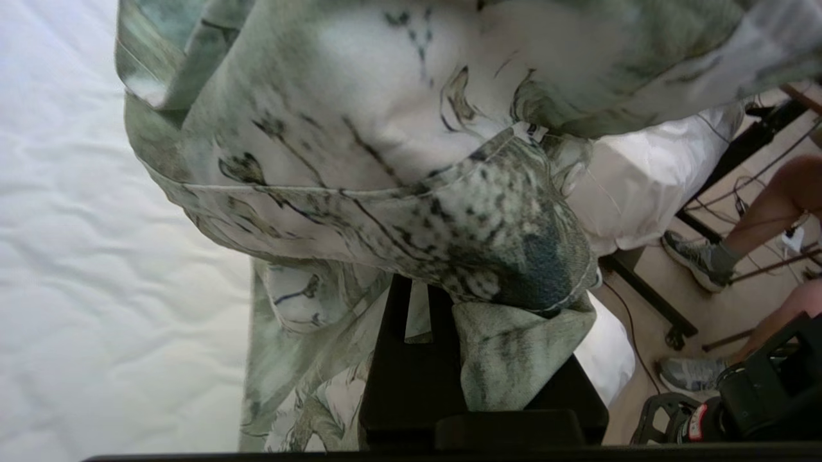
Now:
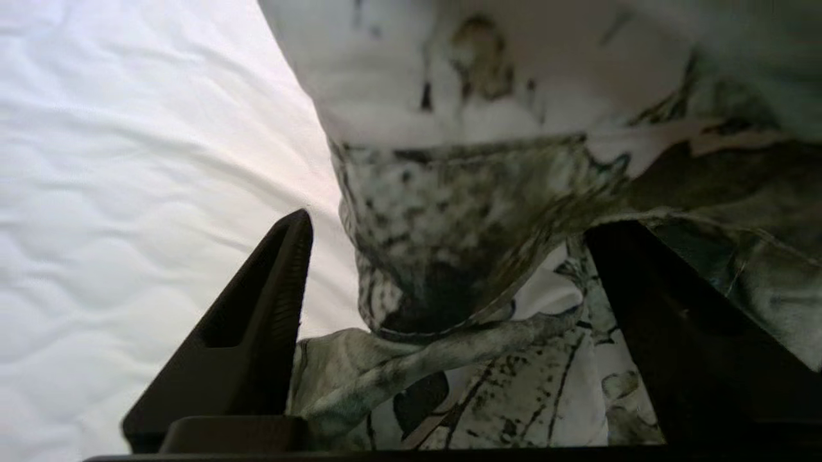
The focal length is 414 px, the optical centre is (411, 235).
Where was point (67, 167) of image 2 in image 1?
[167, 205]
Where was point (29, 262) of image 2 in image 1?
[139, 281]
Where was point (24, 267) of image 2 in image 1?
[135, 285]
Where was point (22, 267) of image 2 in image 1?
[134, 286]
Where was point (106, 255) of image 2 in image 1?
[197, 277]
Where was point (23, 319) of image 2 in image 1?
[135, 328]
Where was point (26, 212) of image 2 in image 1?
[137, 241]
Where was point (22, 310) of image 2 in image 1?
[134, 320]
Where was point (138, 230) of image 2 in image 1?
[222, 257]
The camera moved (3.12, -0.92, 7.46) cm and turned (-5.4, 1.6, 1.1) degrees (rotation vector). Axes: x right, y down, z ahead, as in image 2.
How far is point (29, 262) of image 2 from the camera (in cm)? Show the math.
In image 1: (139, 281)
Lens distortion: small
Without the rotation = (139, 281) rotated by (5.4, -1.6, -1.1) degrees = (125, 248)
Disparity in x = 125 − 29 = 96 px
Pixels from centre = 125 − 411 = -286 px
Depth = (focal length × move right − pixels from centre × move ahead) / disparity = (414 × 3.12 − (-286) × 7.46) / 96 = (1291.68 − (-2133.56)) / 96 = 3425.24 / 96 = 35.7 cm
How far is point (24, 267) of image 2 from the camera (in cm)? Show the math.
In image 1: (135, 285)
Lens distortion: small
Without the rotation = (135, 285) rotated by (5.4, -1.6, -1.1) degrees = (121, 252)
Disparity in x = 121 − 24 = 97 px
Pixels from centre = 121 − 411 = -290 px
Depth = (focal length × move right − pixels from centre × move ahead) / disparity = (414 × 3.12 − (-290) × 7.46) / 97 = (1291.68 − (-2163.4)) / 97 = 3455.08 / 97 = 35.6 cm
